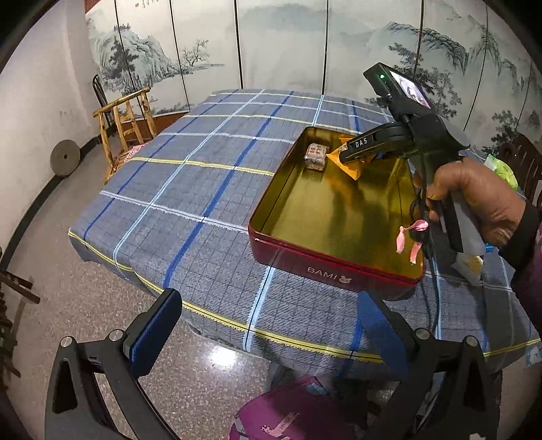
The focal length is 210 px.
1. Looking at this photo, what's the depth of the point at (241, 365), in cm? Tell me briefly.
The estimated depth of the point at (241, 365) from the camera is 66.2 centimetres.
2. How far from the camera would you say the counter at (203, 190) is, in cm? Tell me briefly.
The counter at (203, 190) has a depth from the camera of 29.9 centimetres.
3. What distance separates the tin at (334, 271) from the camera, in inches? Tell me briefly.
Relative to the camera, the tin at (334, 271) sits at a depth of 7.1 inches.
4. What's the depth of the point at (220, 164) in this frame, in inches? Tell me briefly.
Along the camera's viewing axis, the point at (220, 164) is 13.2 inches out.
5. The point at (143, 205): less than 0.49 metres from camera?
yes
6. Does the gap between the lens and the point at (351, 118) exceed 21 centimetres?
yes
